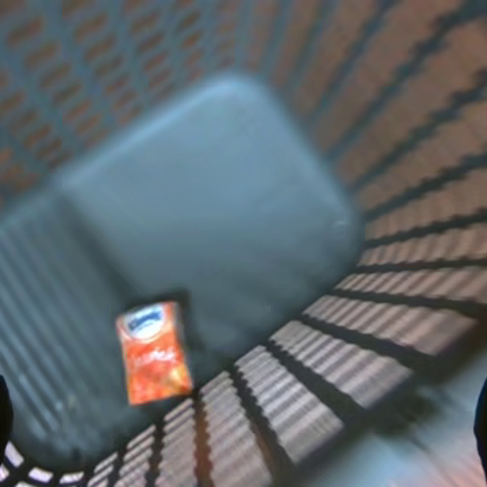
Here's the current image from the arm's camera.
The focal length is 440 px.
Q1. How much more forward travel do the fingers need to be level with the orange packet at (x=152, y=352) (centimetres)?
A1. 22 centimetres

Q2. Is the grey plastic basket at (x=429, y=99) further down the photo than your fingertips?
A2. No

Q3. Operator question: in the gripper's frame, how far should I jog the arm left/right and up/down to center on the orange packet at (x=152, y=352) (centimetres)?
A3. Left: 7 centimetres and down: 17 centimetres

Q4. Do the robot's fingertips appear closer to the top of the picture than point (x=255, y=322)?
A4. No

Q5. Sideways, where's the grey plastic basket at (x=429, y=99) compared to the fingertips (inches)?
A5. Right: 5 inches

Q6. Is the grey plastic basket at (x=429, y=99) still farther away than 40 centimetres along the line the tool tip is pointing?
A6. No

